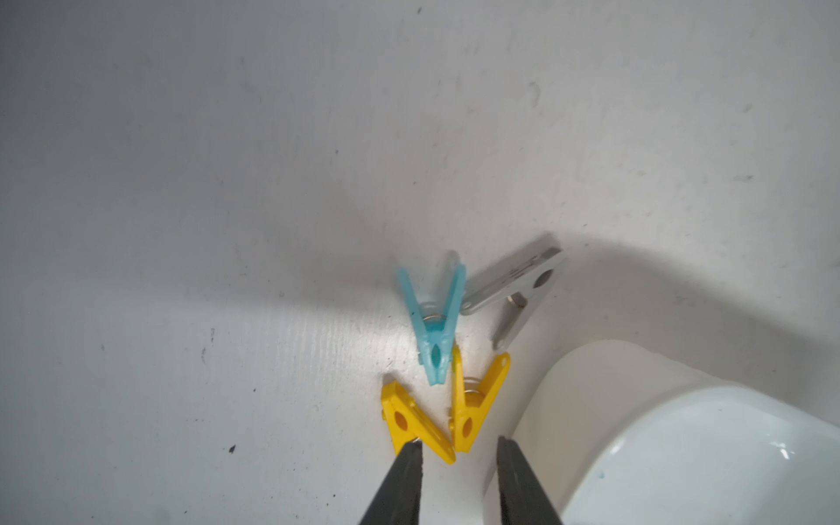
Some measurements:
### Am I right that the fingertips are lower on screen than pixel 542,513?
No.

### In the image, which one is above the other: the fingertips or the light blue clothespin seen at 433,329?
In the image, the light blue clothespin seen at 433,329 is above the fingertips.

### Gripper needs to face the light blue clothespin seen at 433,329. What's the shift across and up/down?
Needs 0.1 inches left and 0.1 inches up to point at the light blue clothespin seen at 433,329.

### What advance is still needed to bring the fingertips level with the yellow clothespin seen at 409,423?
Estimated 1.7 inches.

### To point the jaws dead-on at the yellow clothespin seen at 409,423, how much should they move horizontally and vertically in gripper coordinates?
The in-plane displacement from the gripper axis to the yellow clothespin seen at 409,423 amounts to 0.6 inches left and 1.8 inches down.

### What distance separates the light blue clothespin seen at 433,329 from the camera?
It's about 5.6 inches away.

